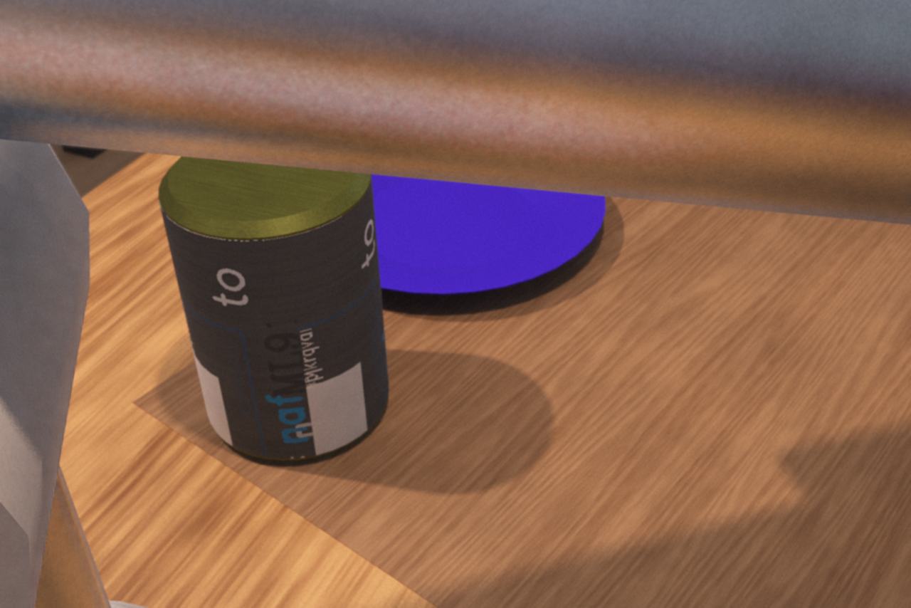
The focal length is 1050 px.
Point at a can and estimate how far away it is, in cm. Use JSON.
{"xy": [280, 302], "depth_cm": 35.5}
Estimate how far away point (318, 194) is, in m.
0.352
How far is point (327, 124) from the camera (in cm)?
16.3
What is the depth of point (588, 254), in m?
0.512
